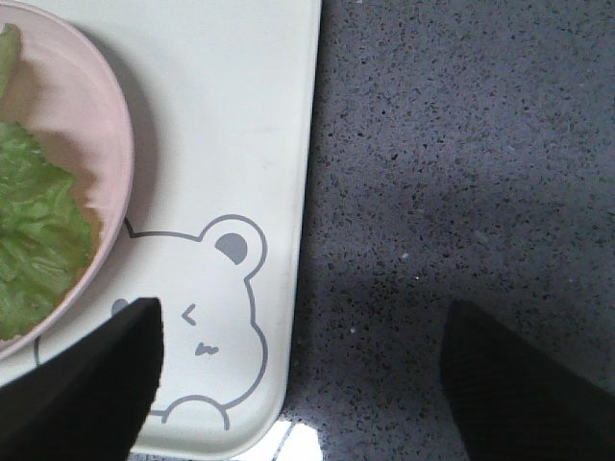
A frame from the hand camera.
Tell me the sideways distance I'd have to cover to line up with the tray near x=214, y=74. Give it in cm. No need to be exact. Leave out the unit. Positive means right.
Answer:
-5
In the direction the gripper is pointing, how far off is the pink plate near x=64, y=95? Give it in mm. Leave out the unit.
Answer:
165
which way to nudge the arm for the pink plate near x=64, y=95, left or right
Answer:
left
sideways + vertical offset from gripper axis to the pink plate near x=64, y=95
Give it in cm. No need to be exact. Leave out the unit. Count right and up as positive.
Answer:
(-13, 4)
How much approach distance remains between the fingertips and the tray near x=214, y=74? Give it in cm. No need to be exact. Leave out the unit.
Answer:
17
